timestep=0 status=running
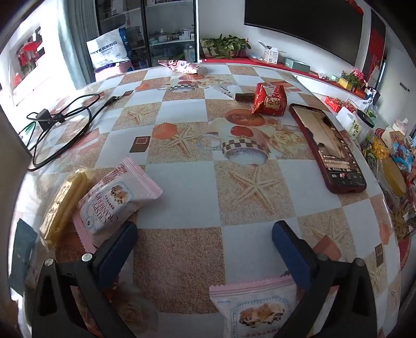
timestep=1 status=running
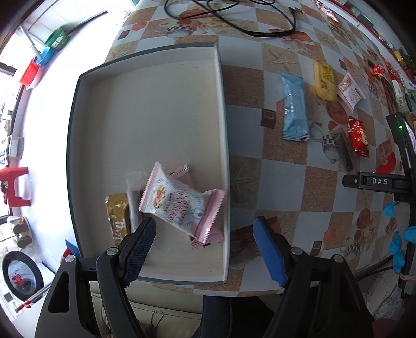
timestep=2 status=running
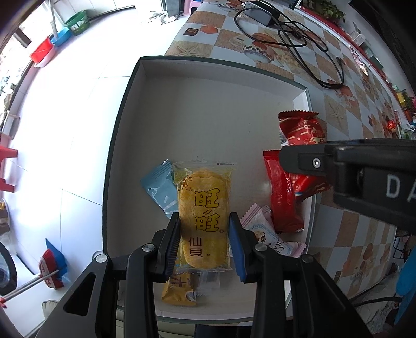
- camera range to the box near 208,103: 171 mm.
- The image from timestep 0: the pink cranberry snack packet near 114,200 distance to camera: 112 mm.
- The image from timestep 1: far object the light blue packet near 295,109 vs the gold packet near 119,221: The gold packet.
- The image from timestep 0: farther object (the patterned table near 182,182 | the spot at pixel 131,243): The patterned table near 182,182.
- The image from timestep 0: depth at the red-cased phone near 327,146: 181 mm.
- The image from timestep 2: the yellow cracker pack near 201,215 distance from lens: 107 mm.
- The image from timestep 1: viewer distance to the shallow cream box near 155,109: 183 mm.
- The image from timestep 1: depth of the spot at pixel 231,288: 192 mm.
